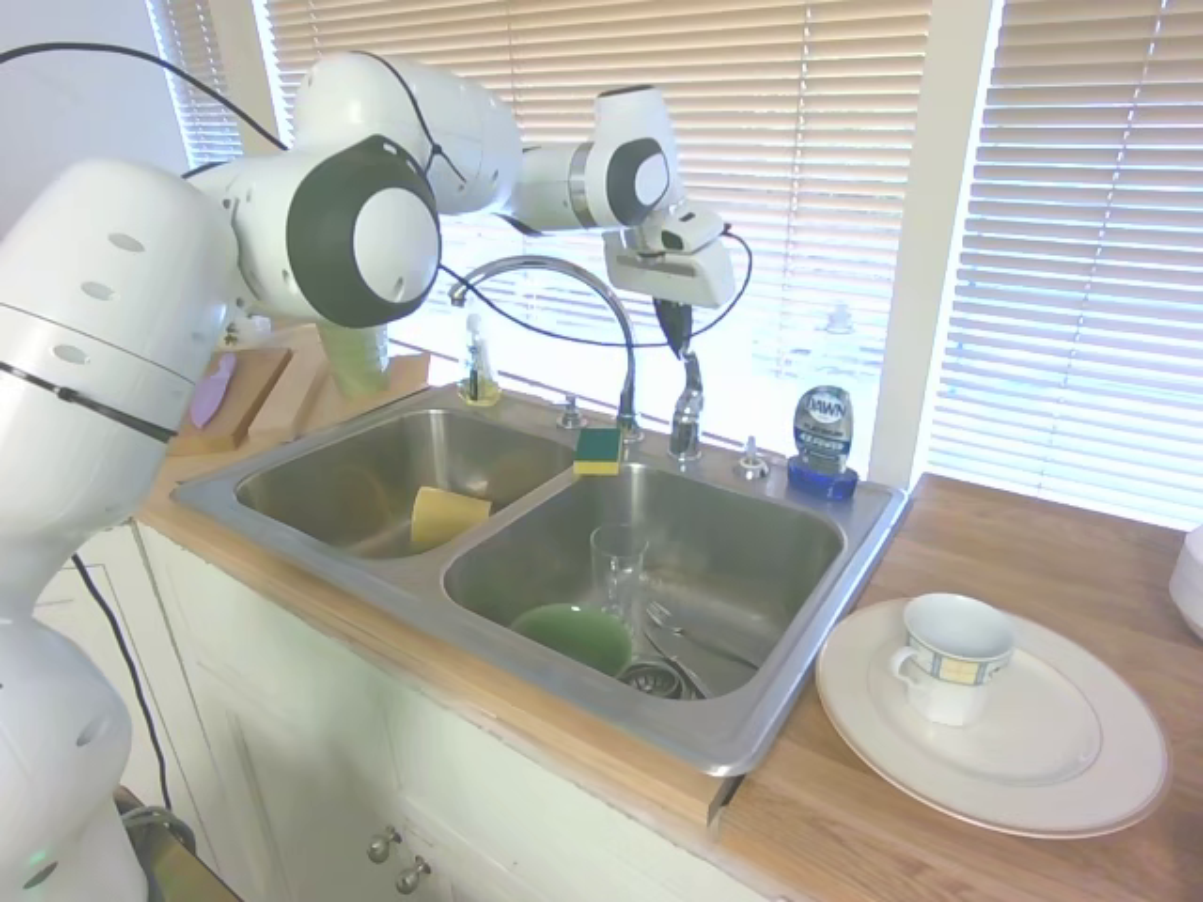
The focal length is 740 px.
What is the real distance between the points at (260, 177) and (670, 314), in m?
0.595
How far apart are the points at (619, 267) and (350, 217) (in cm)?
59.1
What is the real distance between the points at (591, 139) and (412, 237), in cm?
39.4
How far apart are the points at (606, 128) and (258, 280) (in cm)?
44.9
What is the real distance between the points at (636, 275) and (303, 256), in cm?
58.8
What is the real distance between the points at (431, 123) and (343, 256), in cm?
15.4
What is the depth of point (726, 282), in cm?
86.8
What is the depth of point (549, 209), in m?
0.794
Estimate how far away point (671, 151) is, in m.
0.826
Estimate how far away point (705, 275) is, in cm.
84.9
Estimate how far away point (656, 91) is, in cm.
80.2
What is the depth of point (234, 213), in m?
0.447
